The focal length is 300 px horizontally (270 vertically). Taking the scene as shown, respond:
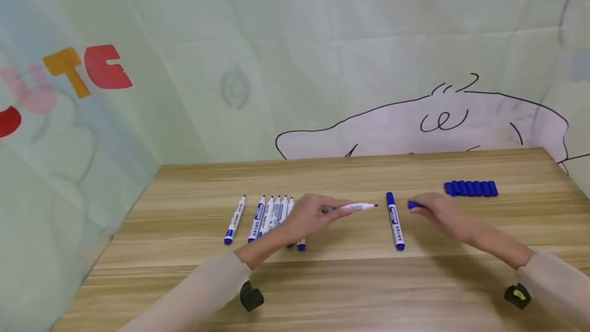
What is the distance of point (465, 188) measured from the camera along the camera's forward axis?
614mm

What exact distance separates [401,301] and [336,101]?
17.08 inches

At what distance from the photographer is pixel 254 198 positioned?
68.4 cm

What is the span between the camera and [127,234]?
0.67 meters

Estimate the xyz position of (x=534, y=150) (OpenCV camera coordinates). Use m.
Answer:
(0.596, -0.040, 0.673)

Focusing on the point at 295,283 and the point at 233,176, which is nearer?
the point at 295,283

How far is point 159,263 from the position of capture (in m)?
0.60

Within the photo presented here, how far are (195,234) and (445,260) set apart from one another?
482mm

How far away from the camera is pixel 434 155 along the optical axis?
0.72 meters

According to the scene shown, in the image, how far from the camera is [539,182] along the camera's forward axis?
23.79 inches

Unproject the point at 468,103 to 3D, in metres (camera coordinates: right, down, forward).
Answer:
(0.395, -0.157, 0.626)

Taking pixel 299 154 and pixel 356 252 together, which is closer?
pixel 356 252

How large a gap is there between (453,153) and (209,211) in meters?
0.60

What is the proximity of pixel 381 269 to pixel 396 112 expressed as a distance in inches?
14.54

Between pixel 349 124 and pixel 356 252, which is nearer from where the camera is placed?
pixel 356 252

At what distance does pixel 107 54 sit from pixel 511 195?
88.4cm

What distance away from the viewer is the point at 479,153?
2.295 feet

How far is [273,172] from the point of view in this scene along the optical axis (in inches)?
29.34

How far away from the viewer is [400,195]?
0.63 m

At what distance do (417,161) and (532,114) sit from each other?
28.7 centimetres

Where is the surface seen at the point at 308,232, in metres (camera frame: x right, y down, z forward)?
(0.023, 0.116, 0.483)
